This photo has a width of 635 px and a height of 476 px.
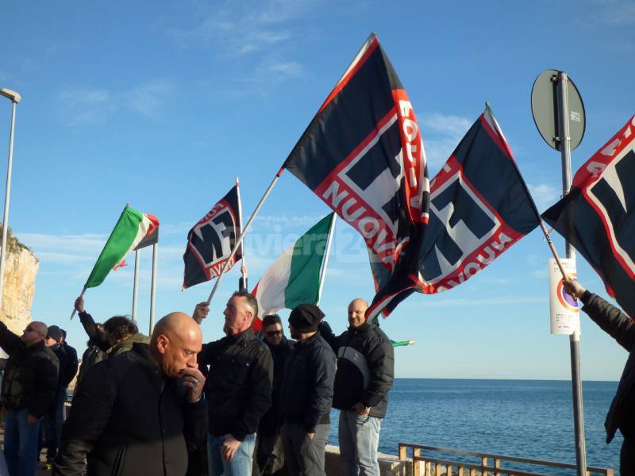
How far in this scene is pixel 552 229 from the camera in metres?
5.89

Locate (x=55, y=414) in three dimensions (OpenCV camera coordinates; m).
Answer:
(-3.61, 2.43, 10.33)

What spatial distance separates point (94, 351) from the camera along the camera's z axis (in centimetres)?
855

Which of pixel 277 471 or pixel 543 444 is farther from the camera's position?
pixel 543 444

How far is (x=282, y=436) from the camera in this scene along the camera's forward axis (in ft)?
21.6

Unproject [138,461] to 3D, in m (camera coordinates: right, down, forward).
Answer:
(-0.80, 1.00, 3.36)

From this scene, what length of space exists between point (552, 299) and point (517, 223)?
817 mm

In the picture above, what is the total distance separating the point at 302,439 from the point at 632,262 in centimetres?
296

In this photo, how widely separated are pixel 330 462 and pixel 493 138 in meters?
4.03

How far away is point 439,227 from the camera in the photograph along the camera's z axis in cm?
687

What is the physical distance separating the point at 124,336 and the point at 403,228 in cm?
250

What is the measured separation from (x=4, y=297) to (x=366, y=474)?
176 feet

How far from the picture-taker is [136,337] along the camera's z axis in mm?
5969

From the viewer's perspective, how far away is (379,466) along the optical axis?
746cm

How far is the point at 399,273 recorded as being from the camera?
651 centimetres

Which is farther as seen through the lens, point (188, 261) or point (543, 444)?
point (543, 444)

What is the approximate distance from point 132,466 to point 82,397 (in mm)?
380

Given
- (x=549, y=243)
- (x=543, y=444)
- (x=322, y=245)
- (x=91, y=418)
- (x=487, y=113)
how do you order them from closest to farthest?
(x=91, y=418) < (x=549, y=243) < (x=487, y=113) < (x=322, y=245) < (x=543, y=444)

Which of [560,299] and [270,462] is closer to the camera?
[560,299]

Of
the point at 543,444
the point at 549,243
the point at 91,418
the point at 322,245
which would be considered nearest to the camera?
the point at 91,418

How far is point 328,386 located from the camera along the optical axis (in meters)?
6.36

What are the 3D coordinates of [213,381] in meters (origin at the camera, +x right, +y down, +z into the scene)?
(-0.82, 1.12, 5.85)

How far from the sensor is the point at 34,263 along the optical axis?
6031 cm
